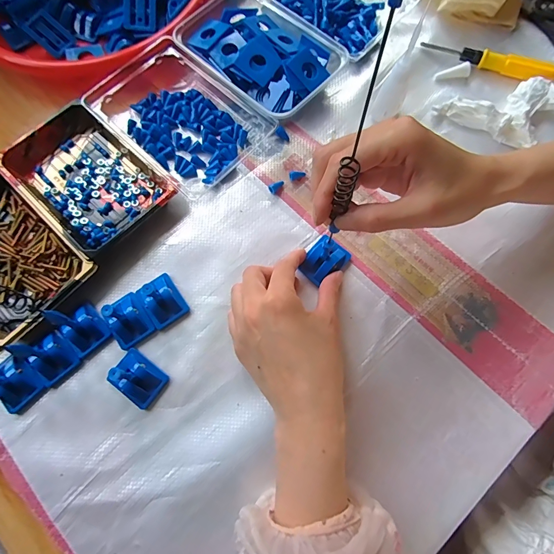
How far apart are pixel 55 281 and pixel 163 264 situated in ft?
0.335

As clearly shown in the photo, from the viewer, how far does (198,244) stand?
0.350m

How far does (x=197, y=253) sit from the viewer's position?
34.7 cm

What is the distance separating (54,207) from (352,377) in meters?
0.332

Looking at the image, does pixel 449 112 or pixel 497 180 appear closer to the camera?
pixel 497 180

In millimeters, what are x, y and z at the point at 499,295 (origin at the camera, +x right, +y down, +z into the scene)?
(200, 17, 323)

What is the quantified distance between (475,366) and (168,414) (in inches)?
10.48

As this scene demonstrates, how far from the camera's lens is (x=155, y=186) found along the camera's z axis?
0.370 m

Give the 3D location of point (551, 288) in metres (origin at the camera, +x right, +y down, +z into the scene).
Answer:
(0.253, 0.011, 0.331)

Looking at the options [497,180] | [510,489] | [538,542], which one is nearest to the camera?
[497,180]

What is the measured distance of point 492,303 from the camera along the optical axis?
322 millimetres

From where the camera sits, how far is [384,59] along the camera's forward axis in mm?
412

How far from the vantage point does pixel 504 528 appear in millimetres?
310

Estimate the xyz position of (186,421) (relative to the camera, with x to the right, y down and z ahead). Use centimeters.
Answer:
(-7.6, 12.2, 30.3)

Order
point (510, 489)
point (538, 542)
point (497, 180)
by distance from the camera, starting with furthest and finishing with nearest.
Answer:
1. point (510, 489)
2. point (538, 542)
3. point (497, 180)

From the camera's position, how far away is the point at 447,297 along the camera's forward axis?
32.4 centimetres

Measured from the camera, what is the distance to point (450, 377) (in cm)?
30.6

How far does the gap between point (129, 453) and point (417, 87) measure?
45.9cm

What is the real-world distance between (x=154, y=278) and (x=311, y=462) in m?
0.213

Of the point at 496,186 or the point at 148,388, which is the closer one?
the point at 496,186

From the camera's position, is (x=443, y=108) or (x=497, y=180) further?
(x=443, y=108)

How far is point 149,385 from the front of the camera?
0.993 feet

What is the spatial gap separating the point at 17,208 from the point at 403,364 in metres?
0.401
